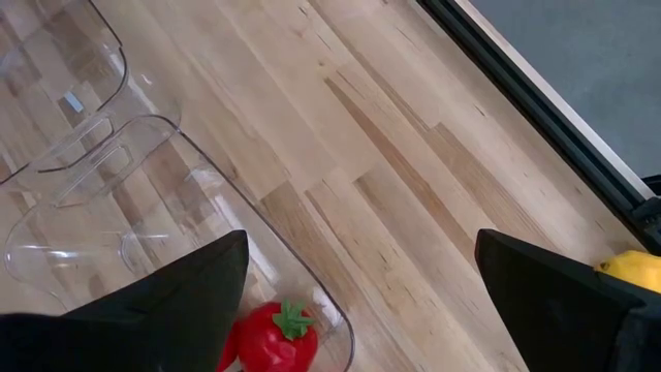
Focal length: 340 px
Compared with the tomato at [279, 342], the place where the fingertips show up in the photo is higher.
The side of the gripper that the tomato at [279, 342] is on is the left.
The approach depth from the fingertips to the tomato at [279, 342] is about 11.3 centimeters.
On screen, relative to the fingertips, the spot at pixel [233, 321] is lower.
